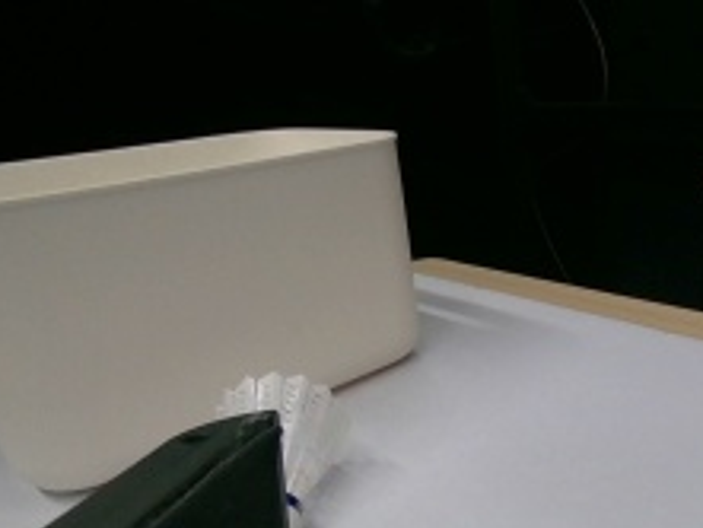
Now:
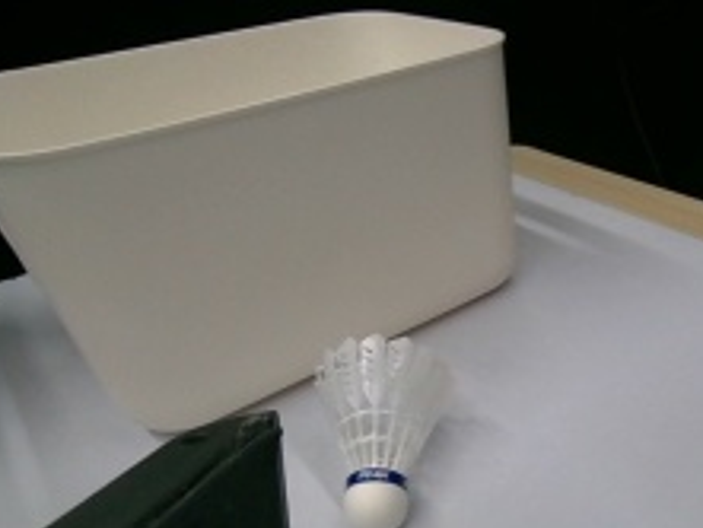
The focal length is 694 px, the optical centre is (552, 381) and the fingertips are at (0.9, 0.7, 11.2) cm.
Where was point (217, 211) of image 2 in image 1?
[124, 270]
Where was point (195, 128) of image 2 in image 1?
[105, 192]
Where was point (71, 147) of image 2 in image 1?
out of view
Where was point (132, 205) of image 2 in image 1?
[41, 260]
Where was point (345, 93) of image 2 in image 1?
[248, 171]
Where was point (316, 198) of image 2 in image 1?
[220, 263]
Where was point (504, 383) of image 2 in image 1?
[407, 433]
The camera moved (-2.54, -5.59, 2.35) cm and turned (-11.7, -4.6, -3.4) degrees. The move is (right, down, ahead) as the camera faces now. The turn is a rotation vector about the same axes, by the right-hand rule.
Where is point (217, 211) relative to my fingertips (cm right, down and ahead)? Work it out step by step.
Same point in image 1: (124, 270)
Lens distortion: small
With the camera's turn undone = (124, 270) rotated by (11.7, 4.6, 3.4) degrees = (187, 102)
Parallax in y = 102 - 211 = -109 px
Pixels from centre = 102 - 381 = -279 px
Depth = (focal length * move down - pixels from centre * move ahead) / parallax = (694 * (-5.59) - (-279) * 2.35) / (-109) = (-3879.46 - (-655.65)) / (-109) = -3223.81 / (-109) = 29.6 cm
Right of the camera = (x - centre x) * depth / focal length = (217 - 552) * 29.6 / 694 = -14.3 cm
Down from the camera = (y - centre y) * depth / focal length = (211 - 381) * 29.6 / 694 = -7.3 cm
Offset = (right, down, depth) - fingertips = (-14.3, -7.3, 29.6) - (0.9, 0.7, 11.2) = (-15.2, -8.0, 18.4) cm
Between the fingers? no
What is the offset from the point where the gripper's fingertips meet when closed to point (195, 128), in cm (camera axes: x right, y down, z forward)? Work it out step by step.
Same point in image 1: (105, 192)
Lens distortion: small
With the camera's turn undone = (105, 192) rotated by (11.7, 4.6, 3.4) degrees = (164, 16)
Parallax in y = 16 - 128 = -112 px
Pixels from centre = 16 - 381 = -365 px
Depth = (focal length * move down - pixels from centre * move ahead) / parallax = (694 * (-5.59) - (-365) * 2.35) / (-112) = (-3879.46 - (-857.75)) / (-112) = -3021.71 / (-112) = 27.0 cm
Right of the camera = (x - centre x) * depth / focal length = (195 - 552) * 27.0 / 694 = -13.9 cm
Down from the camera = (y - centre y) * depth / focal length = (128 - 381) * 27.0 / 694 = -9.8 cm
Offset = (right, down, depth) - fingertips = (-13.9, -9.8, 27.0) - (0.9, 0.7, 11.2) = (-14.8, -10.5, 15.8) cm
Between the fingers? no
